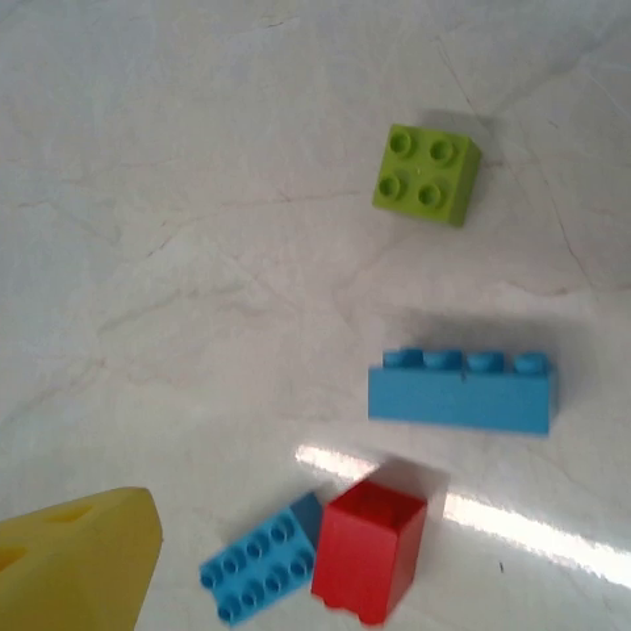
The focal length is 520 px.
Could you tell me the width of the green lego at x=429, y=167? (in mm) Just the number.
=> 35
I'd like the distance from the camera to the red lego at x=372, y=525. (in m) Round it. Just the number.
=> 0.19
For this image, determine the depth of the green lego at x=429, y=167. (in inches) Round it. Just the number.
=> 7
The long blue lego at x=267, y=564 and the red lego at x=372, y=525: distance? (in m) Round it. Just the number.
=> 0.07
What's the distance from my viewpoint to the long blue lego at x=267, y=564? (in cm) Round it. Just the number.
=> 22
